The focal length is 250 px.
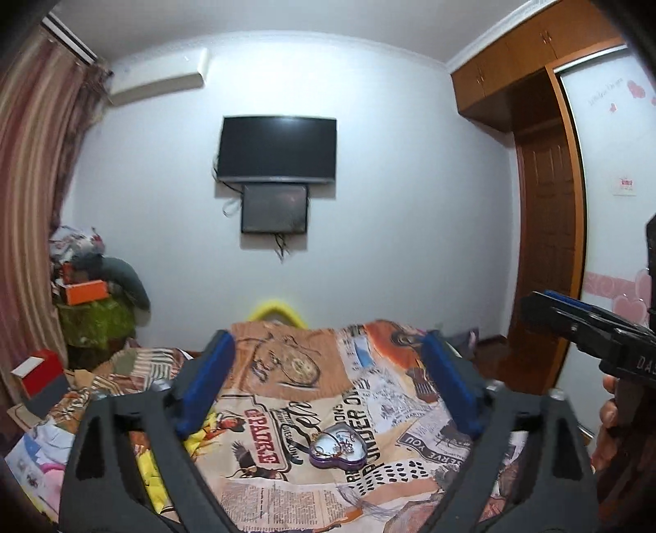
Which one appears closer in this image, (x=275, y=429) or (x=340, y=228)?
(x=275, y=429)

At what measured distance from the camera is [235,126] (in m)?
1.323

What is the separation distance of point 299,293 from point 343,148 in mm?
994

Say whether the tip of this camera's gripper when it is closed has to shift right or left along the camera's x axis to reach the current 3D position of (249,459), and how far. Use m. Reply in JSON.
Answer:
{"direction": "left", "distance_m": 0.137}

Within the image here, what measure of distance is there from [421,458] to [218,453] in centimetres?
35.5

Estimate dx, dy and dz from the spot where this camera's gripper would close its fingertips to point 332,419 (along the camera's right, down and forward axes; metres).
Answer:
(0.008, 0.288, 0.323)

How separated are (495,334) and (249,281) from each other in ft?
7.423

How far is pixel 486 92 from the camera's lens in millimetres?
1260

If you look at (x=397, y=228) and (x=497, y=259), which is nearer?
(x=397, y=228)

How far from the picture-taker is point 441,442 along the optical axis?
350 millimetres

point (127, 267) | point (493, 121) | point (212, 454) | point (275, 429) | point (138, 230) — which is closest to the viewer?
point (212, 454)

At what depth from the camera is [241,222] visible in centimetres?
141.0

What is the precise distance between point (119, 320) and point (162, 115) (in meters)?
1.424

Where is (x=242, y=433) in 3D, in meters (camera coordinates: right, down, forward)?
(-0.163, 0.320, 0.380)

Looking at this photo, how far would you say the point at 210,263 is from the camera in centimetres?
146.9

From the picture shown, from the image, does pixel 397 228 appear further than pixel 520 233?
No

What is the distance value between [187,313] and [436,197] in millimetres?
1926

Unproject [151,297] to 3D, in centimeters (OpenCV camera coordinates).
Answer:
(-121.5, 22.3, 140.3)

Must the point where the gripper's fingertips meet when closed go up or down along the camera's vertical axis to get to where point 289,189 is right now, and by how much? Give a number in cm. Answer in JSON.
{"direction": "up", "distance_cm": 47.7}

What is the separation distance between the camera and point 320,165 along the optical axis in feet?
4.770

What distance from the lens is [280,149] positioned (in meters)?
1.395

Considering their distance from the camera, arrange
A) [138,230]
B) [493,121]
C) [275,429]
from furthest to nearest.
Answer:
[493,121], [138,230], [275,429]

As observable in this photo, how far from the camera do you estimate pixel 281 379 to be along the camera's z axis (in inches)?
25.73

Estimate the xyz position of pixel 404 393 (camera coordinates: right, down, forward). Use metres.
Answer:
(0.196, 0.333, 0.568)

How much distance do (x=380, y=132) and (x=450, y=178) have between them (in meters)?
0.648

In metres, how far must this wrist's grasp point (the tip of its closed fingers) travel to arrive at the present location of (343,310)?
1.564

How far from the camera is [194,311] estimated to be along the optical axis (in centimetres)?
147.7
